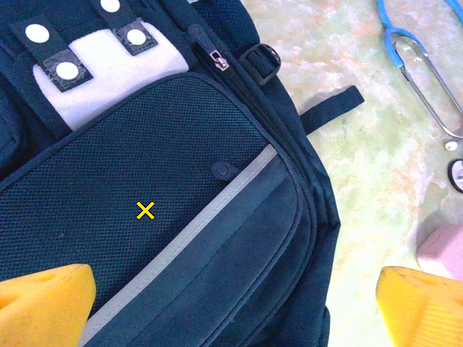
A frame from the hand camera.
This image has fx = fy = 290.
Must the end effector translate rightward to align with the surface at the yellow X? Nope.
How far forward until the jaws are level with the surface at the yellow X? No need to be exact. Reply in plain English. In the pointing direction, the distance still to close between the jaws and the surface at the yellow X is 83 mm.
